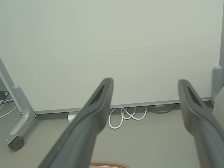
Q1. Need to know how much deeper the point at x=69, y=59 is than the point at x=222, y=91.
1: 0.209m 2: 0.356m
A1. 2

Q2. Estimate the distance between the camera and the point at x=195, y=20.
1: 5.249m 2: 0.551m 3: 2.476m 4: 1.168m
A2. 2

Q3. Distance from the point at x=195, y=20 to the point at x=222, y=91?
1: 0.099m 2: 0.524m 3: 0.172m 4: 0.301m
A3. 4

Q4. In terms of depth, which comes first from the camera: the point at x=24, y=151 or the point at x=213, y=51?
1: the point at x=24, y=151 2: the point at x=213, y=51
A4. 2

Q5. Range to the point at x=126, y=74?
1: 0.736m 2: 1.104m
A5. 1

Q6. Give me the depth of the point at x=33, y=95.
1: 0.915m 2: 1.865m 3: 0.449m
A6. 1

